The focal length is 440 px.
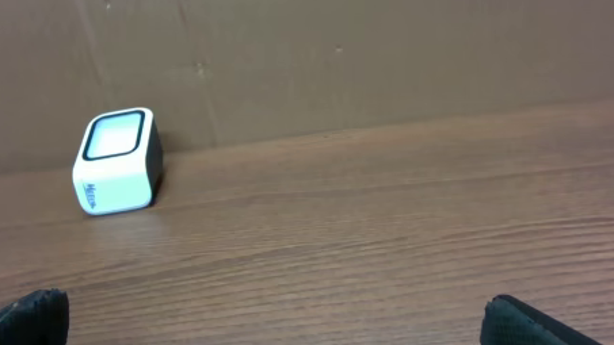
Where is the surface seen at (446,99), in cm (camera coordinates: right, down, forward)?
(18.6, -9.9, 60.1)

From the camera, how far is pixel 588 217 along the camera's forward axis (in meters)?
0.394

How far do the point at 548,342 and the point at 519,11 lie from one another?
1.848ft

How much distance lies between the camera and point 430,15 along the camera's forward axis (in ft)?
1.804

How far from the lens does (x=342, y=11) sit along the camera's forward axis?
21.69 inches

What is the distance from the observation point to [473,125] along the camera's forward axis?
1.916 ft

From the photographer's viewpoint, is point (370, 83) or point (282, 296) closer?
point (282, 296)

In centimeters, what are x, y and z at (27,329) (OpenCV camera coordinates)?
(-5.3, 3.0, 8.0)

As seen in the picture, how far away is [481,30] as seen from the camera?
0.557 metres

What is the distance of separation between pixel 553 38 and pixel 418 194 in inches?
11.25

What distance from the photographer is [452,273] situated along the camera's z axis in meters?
0.357

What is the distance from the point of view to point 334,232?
425 mm

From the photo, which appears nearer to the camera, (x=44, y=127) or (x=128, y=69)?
(x=128, y=69)

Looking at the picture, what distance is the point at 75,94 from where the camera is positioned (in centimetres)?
61.6

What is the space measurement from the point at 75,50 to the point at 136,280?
370 mm

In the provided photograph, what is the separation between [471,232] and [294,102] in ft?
1.004

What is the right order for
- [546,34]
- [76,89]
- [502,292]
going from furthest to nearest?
[76,89] > [546,34] > [502,292]

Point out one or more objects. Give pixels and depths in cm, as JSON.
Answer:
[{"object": "plain brown board wall", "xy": [388, 6], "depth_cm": 54.6}]
